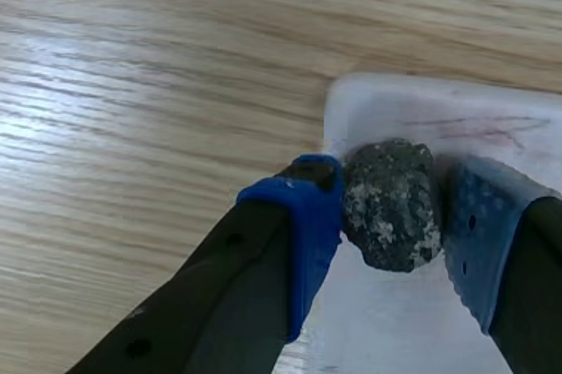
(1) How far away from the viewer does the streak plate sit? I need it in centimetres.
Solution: 11.9 centimetres
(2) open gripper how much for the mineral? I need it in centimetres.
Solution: 2.1 centimetres
